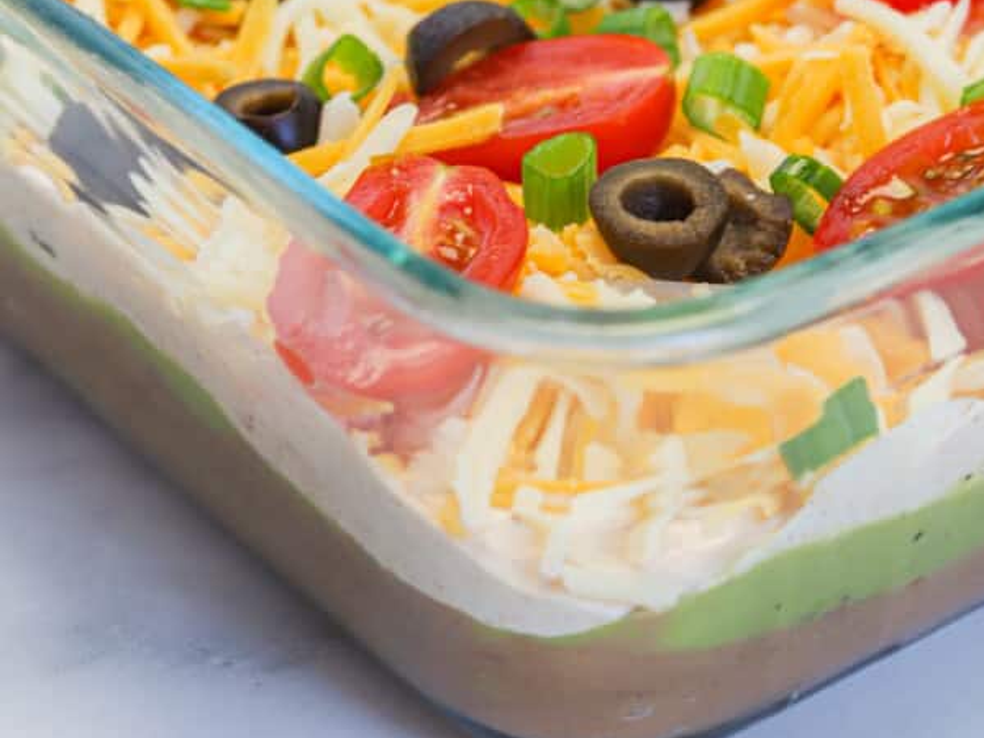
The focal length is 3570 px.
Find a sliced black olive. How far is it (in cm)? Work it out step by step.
Pixel: (661, 215)
Edge pixels: (591, 195), (720, 230)
Size in pixels = √((720 - 591)² + (230 - 195)²) = 134 px
Physical size ≈ 1.4 cm
Depth = focal length · physical size / size in pixels = 3570 · 1.4 / 134 = 37.3 cm
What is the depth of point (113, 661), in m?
0.391
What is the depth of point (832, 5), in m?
0.428
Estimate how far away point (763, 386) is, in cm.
34.9
